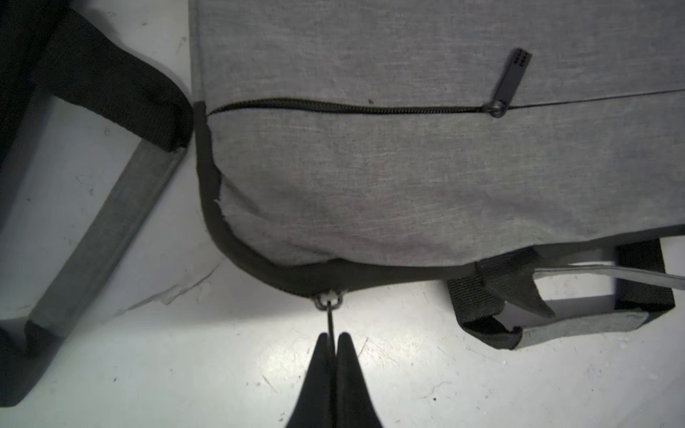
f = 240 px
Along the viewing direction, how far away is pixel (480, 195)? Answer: Pixel (480, 195) sits about 12.0 centimetres away.
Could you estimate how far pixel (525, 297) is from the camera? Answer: Looks like 12.9 centimetres.
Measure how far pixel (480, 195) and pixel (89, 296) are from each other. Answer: ~20.1 centimetres
